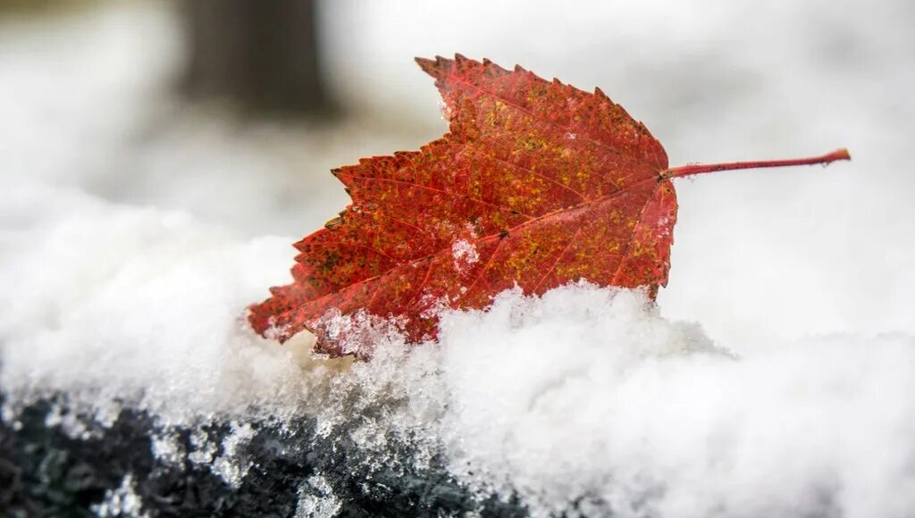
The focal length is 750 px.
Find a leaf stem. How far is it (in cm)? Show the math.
Location: (754, 163)
Edges: (660, 173), (849, 154)
Apparent span = √((849 − 660)² + (173 − 154)²) = 190 px
Real span ≈ 2.5 cm
Depth = focal length × real span / apparent span = 750 × 2.5 / 190 = 9.9 cm
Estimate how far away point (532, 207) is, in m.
0.098
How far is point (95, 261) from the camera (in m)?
0.095
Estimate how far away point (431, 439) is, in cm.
8.8
